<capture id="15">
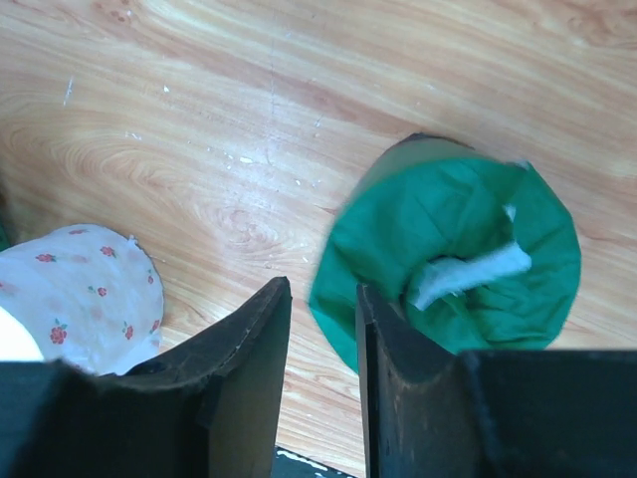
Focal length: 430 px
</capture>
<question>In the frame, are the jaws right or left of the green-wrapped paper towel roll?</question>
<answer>left</answer>
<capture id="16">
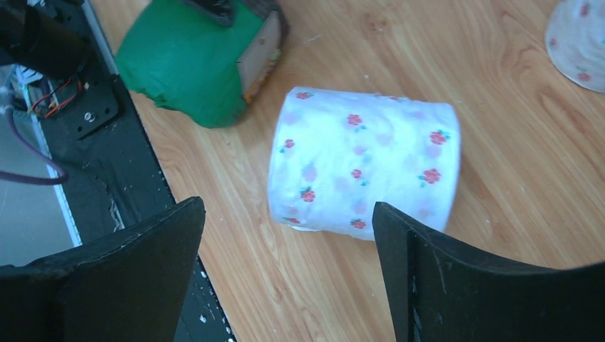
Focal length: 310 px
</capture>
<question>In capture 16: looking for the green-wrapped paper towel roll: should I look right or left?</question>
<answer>left</answer>
